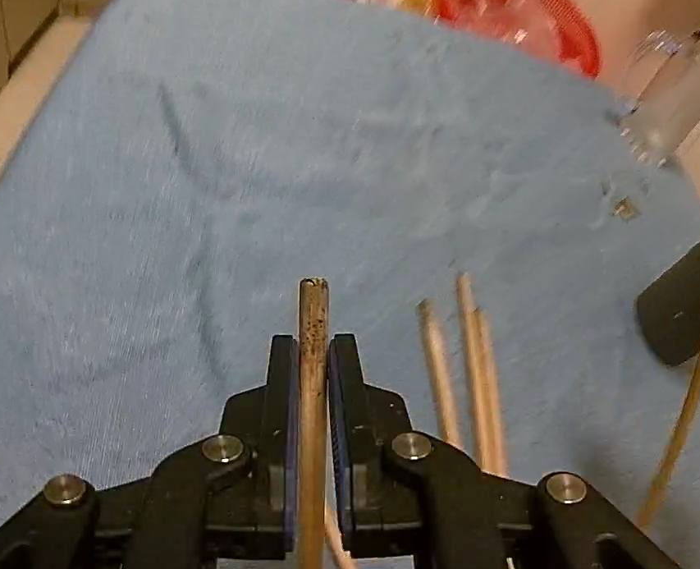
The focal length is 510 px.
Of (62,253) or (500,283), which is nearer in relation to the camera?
(62,253)

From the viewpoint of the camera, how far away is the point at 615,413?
31.8 cm

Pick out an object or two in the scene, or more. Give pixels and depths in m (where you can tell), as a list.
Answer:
- clear glass [675,101]
- red basket [528,11]: 0.716 m
- black holder [675,314]: 0.331 m
- blue towel [183,232]: 0.285 m
- wooden chopstick [312,306]: 0.128 m

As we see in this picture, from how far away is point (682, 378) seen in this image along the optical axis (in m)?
0.356

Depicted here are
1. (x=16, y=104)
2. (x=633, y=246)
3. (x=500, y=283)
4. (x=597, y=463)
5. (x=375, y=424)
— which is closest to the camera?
(x=375, y=424)

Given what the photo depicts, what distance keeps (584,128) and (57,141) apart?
51.6 centimetres

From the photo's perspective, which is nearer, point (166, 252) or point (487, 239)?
point (166, 252)

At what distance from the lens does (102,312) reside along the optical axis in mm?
244

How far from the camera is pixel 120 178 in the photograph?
11.31 inches

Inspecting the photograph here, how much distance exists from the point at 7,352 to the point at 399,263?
0.239 metres

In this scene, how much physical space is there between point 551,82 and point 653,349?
13.37 inches

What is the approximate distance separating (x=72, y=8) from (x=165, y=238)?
1611 millimetres

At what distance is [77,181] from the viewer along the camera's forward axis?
0.276 meters

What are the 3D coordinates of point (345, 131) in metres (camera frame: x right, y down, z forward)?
(-0.002, -0.116, 0.371)

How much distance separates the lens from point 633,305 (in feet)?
1.242

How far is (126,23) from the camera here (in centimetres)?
36.3

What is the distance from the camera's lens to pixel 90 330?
0.237 metres

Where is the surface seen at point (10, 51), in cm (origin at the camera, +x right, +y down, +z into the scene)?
(-97.6, -64.9, 109.0)
